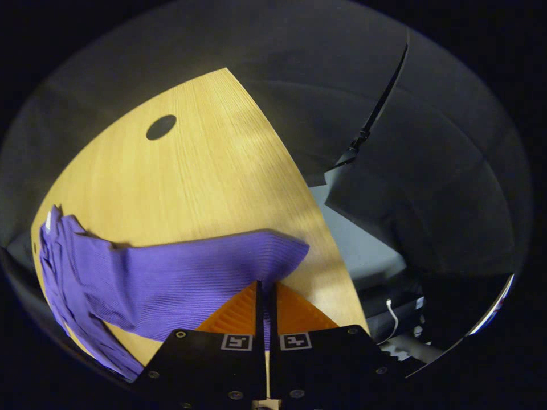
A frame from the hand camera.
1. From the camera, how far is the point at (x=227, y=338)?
About 6.2 cm from the camera.
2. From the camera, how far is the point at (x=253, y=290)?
About 12.5 cm from the camera.
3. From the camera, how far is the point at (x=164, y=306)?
About 13.6 cm from the camera.
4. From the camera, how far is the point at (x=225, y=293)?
About 14.0 cm from the camera.
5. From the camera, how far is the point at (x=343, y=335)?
About 6.1 cm from the camera.
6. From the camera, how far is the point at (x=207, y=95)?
About 22.7 cm from the camera.
